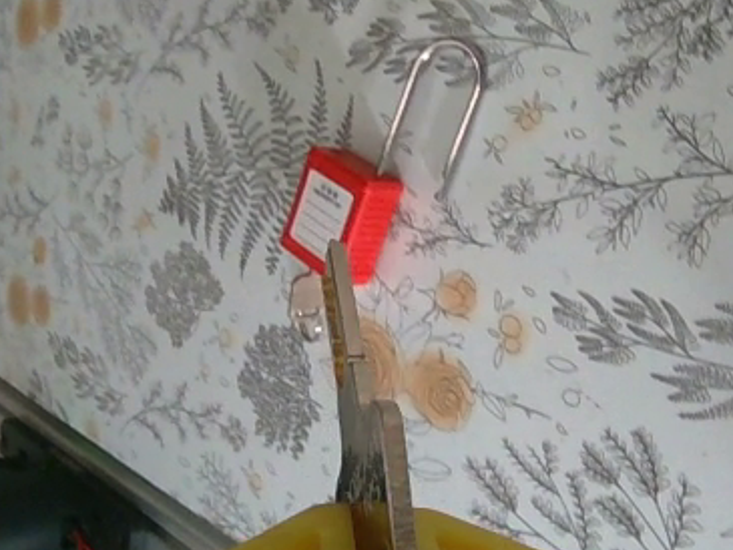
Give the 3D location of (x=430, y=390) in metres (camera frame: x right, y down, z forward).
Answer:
(0.025, 0.044, 0.304)

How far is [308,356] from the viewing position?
0.353 metres

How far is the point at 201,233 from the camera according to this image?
15.99 inches

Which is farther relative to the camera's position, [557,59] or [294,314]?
[294,314]

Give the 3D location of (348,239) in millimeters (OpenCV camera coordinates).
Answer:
(-7, -14, 301)

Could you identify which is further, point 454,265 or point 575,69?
point 454,265

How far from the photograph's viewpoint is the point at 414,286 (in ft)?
1.006

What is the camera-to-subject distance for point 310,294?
347mm

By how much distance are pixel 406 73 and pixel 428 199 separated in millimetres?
50

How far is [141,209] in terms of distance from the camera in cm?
44.8

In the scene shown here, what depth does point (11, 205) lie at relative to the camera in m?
0.580

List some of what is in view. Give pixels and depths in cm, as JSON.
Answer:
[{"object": "key", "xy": [356, 372], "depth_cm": 9.3}]

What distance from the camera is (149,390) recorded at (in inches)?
17.84

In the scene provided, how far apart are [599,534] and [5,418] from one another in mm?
481

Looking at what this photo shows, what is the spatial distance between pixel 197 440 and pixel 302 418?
0.294 feet

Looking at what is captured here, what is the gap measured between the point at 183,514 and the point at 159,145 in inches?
8.10

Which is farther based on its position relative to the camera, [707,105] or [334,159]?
[334,159]

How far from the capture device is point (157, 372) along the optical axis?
0.445 meters
